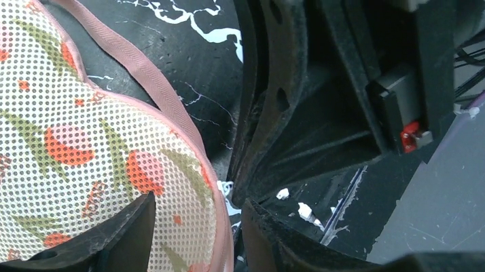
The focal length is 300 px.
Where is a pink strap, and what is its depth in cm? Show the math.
Position in the image: (115, 44)
Edge pixels: (131, 75), (148, 59)
Size in the image = sqrt((148 - 131)**2 + (75 - 59)**2) = 23 px
Physical size ~ 1.8 cm
Distance = focal length * physical size / size in the image = 300 * 1.8 / 23 = 23.5 cm
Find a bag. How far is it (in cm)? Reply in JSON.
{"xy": [44, 148], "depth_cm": 16.0}
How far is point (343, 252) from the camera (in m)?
0.284
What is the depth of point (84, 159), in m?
0.163
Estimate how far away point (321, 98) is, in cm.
12.4
